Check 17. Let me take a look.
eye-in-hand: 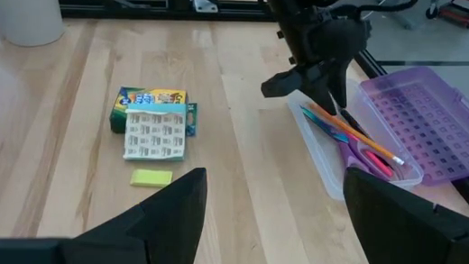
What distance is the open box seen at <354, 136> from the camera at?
435 mm

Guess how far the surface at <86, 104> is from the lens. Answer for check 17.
446 mm

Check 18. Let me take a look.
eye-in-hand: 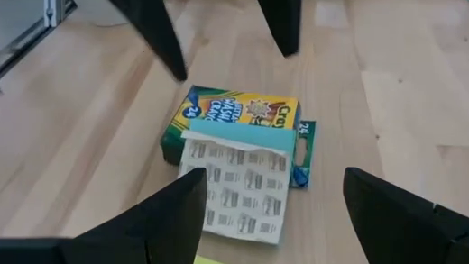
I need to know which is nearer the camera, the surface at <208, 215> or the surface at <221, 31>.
the surface at <208, 215>

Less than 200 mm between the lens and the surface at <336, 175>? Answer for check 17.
no

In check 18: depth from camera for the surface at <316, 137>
247 mm

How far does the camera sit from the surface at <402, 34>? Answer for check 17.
2533 mm

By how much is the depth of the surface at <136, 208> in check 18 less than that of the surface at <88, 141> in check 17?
328 mm

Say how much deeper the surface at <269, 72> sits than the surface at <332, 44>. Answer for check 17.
192 mm

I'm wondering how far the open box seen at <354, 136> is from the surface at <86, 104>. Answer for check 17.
406 mm

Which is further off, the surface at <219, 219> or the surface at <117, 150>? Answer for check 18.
the surface at <117, 150>

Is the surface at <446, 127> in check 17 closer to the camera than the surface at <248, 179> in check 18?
no

